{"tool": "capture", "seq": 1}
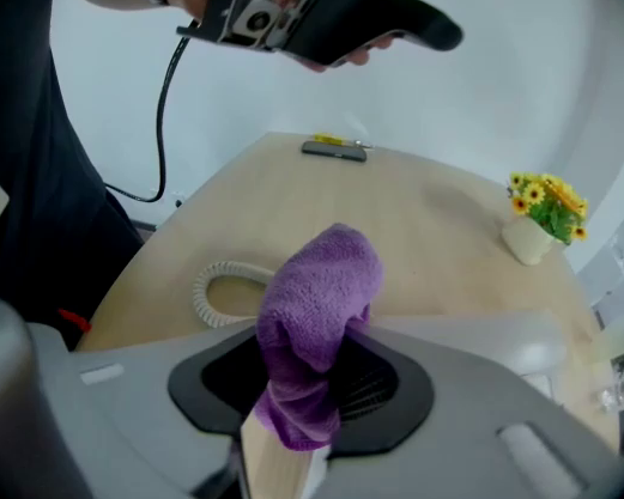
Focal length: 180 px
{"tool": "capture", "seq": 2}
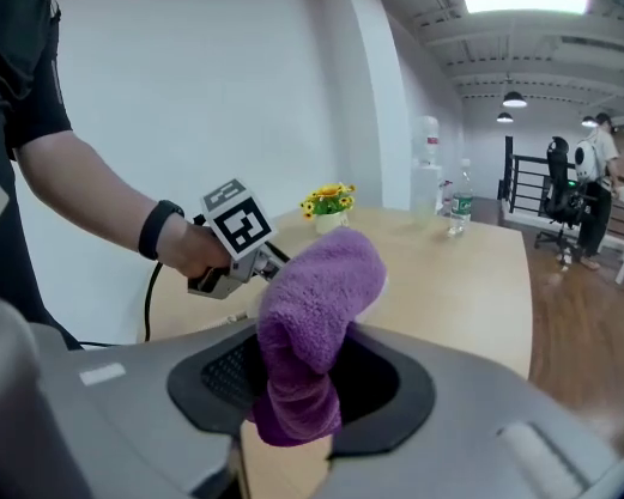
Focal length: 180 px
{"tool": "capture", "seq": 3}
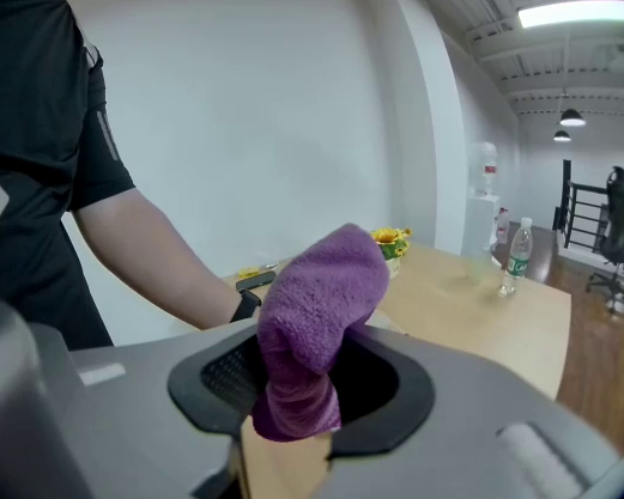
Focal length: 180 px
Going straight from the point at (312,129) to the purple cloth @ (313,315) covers 36.7 inches.
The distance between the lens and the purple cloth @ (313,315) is 3.2 inches.
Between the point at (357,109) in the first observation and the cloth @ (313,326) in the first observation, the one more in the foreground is the cloth @ (313,326) in the first observation.
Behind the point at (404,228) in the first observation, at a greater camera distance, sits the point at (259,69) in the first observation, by 5.1 inches.
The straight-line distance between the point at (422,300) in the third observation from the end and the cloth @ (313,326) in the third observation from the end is 6.6 inches.
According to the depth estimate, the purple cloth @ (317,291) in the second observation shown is 3.2 inches from the camera.
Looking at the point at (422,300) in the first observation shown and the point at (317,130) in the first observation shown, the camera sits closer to the point at (422,300) in the first observation shown.
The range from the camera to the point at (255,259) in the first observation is 8.2 inches.
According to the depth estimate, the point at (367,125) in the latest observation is 35.4 inches from the camera.
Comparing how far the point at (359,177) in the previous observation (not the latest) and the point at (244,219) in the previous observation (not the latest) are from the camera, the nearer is the point at (244,219) in the previous observation (not the latest).
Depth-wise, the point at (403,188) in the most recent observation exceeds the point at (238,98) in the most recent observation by 21.7 inches.
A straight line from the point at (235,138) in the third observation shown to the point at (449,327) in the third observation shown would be 39.0 inches long.
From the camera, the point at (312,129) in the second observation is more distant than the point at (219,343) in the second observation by 34.4 inches.
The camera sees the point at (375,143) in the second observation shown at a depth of 39.8 inches.
